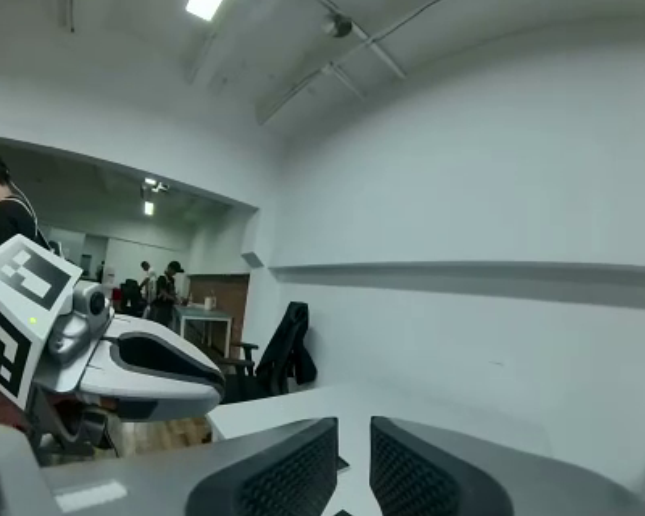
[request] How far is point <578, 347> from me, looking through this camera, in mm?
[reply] ~661 millimeters
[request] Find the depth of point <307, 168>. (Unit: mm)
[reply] ~2559 millimeters
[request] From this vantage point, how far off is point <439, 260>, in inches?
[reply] ~47.1 inches
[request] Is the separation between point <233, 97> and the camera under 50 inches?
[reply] no
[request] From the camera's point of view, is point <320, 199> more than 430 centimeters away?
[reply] no
